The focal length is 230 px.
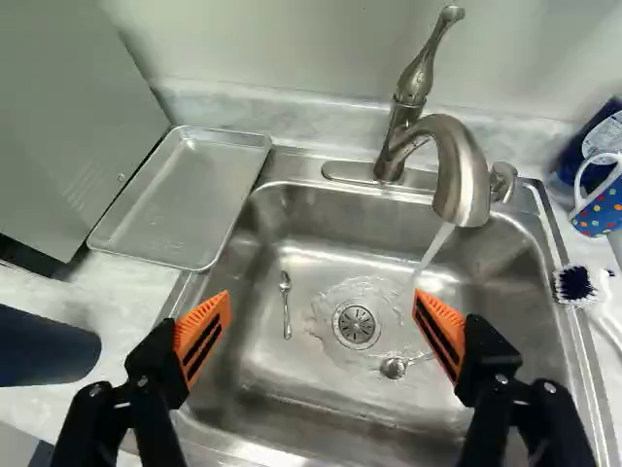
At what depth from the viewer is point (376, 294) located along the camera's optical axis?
568 millimetres

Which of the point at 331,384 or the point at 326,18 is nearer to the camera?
the point at 326,18

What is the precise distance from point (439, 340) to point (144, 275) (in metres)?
0.43

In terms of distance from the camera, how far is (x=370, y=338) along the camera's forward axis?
0.53 meters

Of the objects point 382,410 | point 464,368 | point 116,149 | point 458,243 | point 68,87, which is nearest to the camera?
point 464,368

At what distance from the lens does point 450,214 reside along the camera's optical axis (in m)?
0.22

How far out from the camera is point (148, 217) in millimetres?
433

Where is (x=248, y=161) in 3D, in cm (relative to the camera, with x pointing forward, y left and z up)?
(49.7, 15.3, 17.5)

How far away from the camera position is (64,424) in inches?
3.36

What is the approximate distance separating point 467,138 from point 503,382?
209mm

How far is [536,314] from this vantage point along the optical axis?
36.5 cm

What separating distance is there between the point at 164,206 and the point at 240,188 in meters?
0.15

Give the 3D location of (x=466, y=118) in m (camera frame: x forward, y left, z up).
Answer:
(0.425, -0.272, 0.232)

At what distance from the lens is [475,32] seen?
334 mm

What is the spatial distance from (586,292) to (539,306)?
0.208ft

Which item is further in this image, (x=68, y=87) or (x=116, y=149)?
(x=116, y=149)

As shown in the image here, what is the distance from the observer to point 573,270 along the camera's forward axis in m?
0.33

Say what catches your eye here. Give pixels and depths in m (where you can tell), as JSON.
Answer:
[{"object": "small spoon", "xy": [286, 305], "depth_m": 0.563}, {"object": "cup", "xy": [43, 347]}, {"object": "shallow metal tray", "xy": [180, 200], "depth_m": 0.453}, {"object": "brush", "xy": [580, 284], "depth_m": 0.321}, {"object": "polka-dot mug", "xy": [601, 206]}, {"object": "faucet", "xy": [458, 161], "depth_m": 0.216}]
